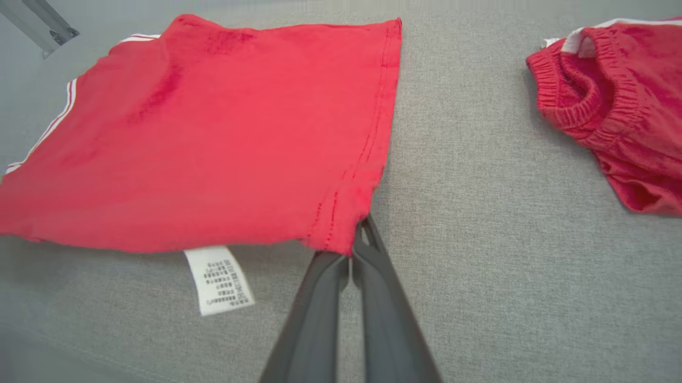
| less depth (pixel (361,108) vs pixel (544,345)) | pixel (544,345) |
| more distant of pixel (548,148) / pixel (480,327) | pixel (548,148) |
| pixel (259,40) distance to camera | 32 centimetres |
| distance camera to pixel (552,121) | 20 centimetres |
